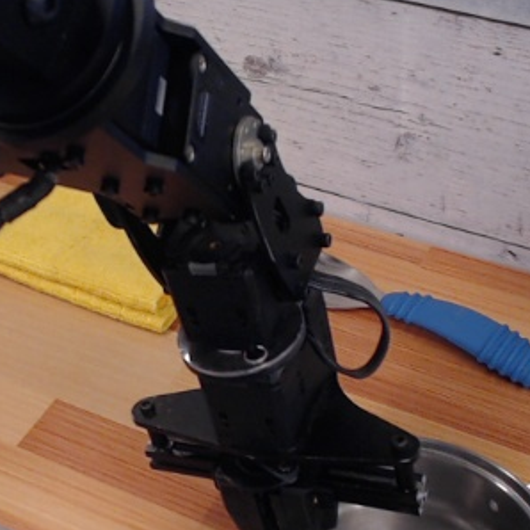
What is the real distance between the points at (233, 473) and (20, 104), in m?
0.191
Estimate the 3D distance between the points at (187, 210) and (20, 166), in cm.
4.5
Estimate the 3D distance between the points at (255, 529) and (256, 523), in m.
0.004
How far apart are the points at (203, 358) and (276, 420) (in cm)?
3.3
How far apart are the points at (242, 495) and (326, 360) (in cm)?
5.5
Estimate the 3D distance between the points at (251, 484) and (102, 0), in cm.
20.6
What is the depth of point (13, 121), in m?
0.217
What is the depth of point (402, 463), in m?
0.342
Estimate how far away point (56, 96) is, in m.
0.210
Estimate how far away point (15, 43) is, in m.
0.196
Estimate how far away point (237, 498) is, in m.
0.377
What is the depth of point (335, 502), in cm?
39.7
